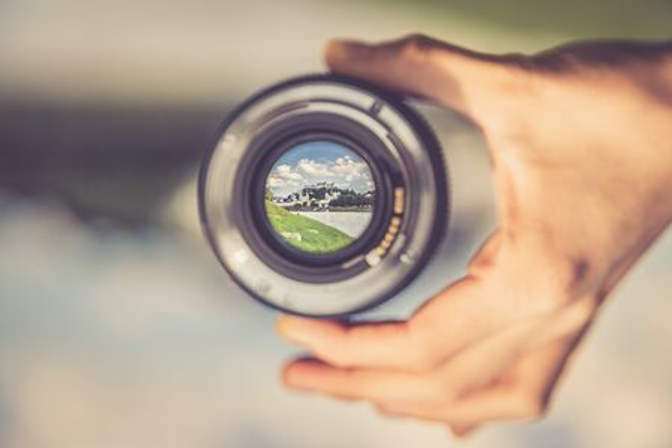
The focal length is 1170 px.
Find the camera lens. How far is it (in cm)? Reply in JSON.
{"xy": [324, 194], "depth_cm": 34.2}
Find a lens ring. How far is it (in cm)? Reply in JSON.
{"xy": [408, 194], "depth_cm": 34.4}
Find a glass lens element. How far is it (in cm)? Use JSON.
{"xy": [320, 197], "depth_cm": 34.2}
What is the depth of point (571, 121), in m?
0.35
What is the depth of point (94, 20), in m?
0.34
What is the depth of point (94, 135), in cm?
34.8
